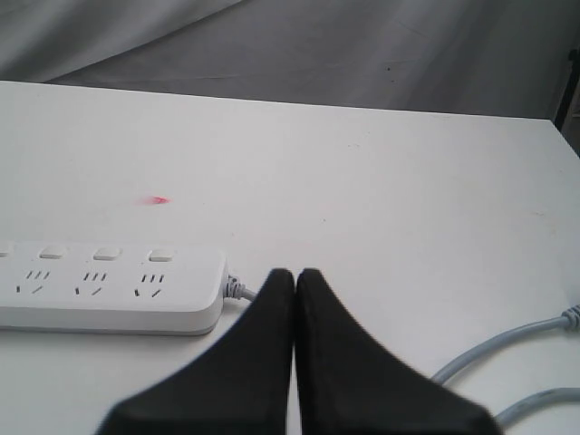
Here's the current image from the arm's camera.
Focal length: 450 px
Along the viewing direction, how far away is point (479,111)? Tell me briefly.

In camera coordinates, point (479,111) has a depth of 117.1 cm.

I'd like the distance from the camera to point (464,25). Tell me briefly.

From the viewpoint of this photo, point (464,25) is 107.1 cm away.

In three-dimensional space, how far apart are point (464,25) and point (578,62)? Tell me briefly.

Measured point to point, point (464,25) and point (578,62) are 26.9 cm apart.

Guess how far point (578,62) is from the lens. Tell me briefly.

The camera sees point (578,62) at a depth of 103.4 cm.

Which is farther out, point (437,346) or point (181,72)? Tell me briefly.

Of point (437,346) and point (181,72), the one sitting further away is point (181,72).

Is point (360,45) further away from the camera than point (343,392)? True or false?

true

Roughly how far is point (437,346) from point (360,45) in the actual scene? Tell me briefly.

Straight-line distance, point (437,346) to point (360,45): 94.5 cm.

